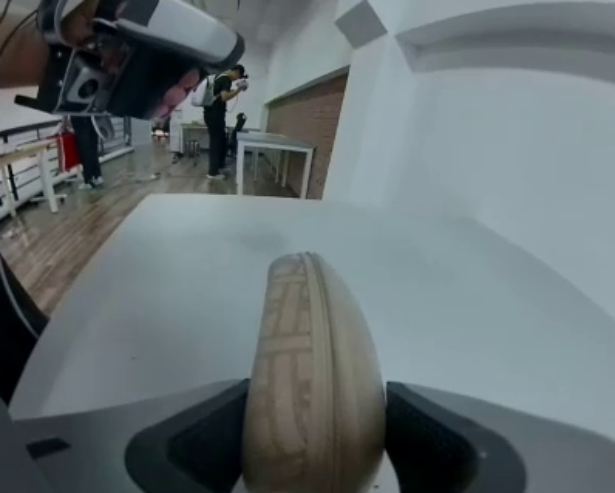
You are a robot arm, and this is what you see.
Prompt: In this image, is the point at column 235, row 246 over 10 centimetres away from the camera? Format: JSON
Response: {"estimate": true}

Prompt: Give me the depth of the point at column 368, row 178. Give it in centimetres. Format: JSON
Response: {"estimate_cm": 126.9}

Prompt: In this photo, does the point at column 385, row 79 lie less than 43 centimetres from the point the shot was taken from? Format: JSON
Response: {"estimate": false}

